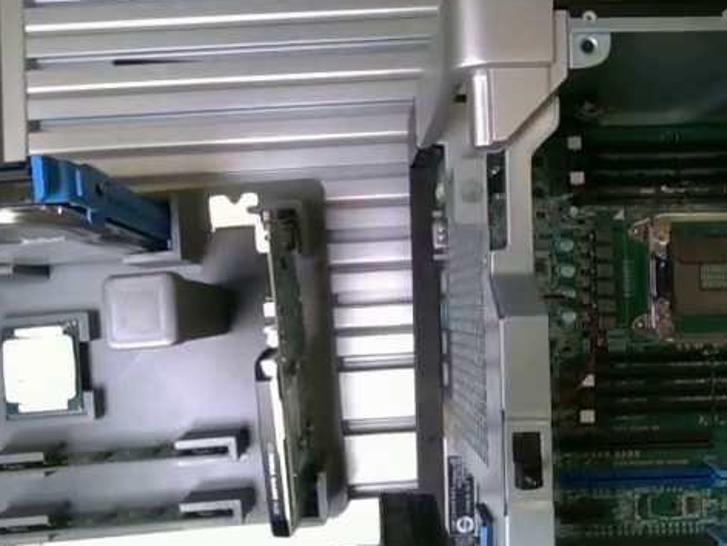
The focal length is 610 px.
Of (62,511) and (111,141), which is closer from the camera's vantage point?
(62,511)

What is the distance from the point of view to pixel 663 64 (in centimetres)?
26.0

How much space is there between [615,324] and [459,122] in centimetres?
16.3

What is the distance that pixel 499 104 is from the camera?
0.22 meters

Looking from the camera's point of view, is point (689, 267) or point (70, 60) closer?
point (689, 267)

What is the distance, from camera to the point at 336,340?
37.9 cm

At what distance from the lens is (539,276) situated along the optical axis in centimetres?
36.2

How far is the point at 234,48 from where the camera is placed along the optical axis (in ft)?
1.28

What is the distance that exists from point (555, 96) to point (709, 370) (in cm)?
22.4

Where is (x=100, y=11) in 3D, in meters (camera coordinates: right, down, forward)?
(-0.169, -0.168, 0.390)

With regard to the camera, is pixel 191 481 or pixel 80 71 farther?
pixel 80 71

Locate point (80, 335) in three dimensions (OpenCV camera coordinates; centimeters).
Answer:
(-16.8, 3.7, 35.7)

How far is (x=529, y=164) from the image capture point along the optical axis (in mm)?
228

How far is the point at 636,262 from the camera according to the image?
0.36m

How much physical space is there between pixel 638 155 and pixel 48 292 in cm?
36.7

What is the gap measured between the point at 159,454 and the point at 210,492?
1.48 inches

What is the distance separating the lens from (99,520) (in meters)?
0.35

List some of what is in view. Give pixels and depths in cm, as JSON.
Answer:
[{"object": "loose processor", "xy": [43, 367], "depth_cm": 35.1}, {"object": "grey parts tray", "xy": [179, 372], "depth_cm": 36.5}, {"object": "green expansion card", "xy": [291, 372], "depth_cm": 30.6}, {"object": "blue bracket", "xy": [56, 196], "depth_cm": 21.8}]
